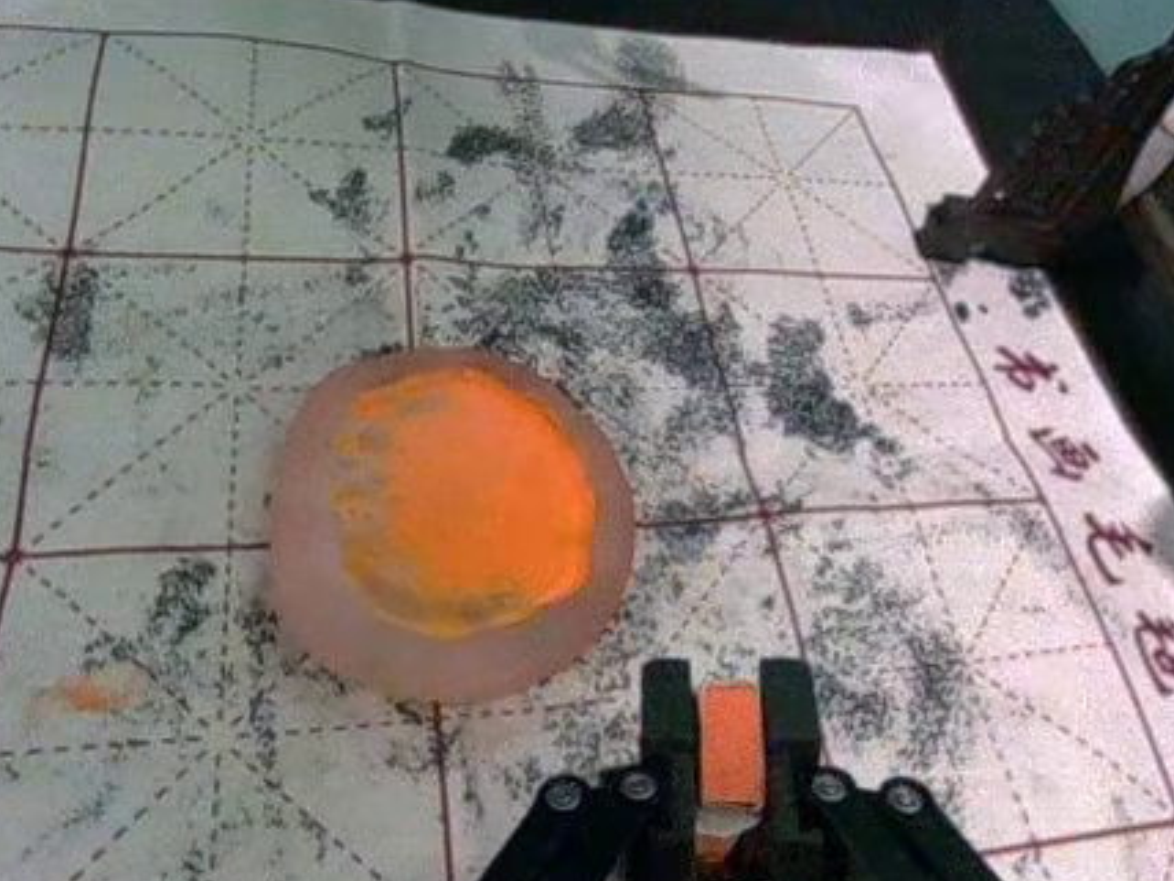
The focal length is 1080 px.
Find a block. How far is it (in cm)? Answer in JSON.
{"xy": [733, 753], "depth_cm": 15.6}
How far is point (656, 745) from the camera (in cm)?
15.0
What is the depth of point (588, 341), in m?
0.348
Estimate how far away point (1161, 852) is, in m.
0.285
